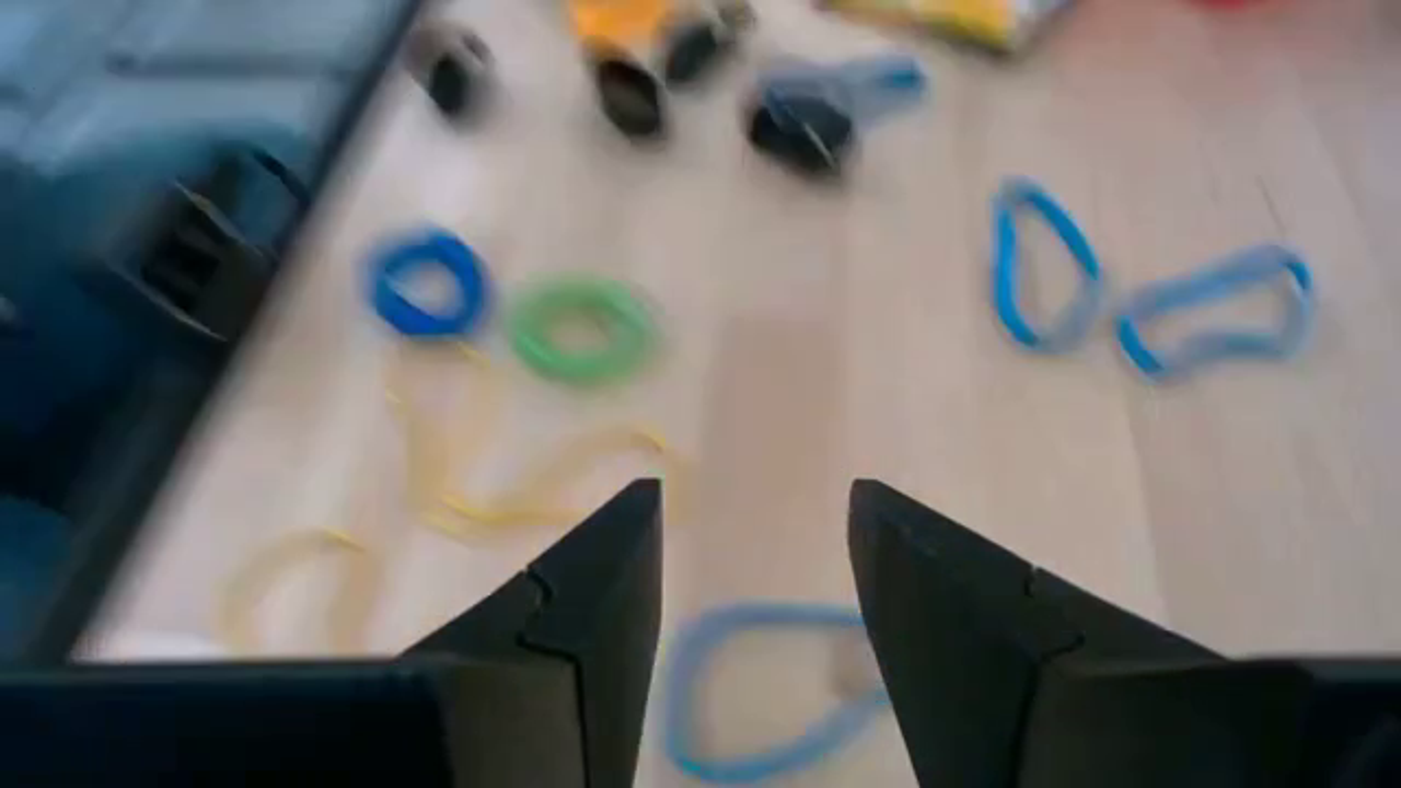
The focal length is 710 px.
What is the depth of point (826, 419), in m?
0.240
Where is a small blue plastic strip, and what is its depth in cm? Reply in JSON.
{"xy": [1257, 263], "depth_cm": 25.6}
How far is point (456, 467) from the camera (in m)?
0.244
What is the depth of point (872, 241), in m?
0.278
